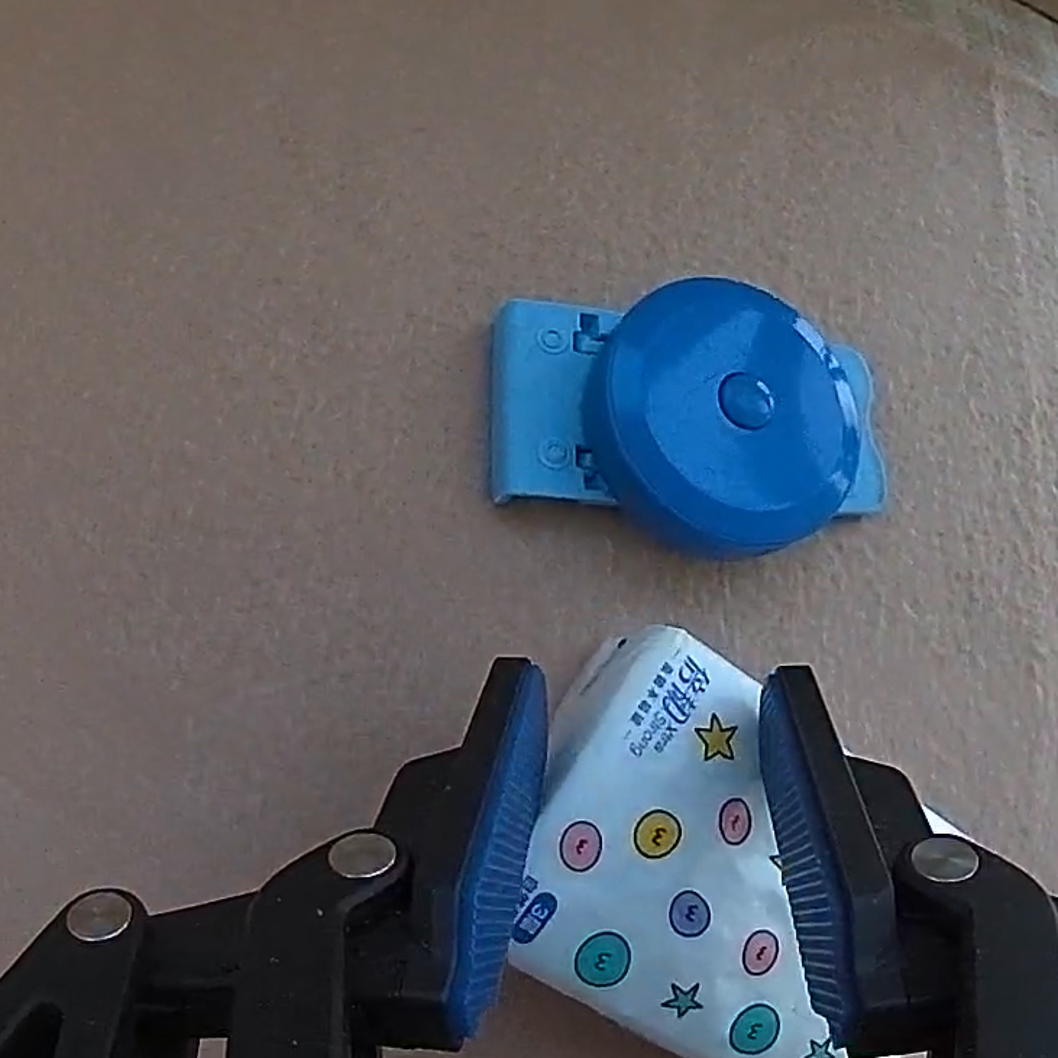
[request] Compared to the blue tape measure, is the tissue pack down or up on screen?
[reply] down
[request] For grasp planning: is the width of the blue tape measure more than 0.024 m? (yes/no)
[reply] yes
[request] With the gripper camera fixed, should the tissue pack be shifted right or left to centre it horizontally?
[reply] left
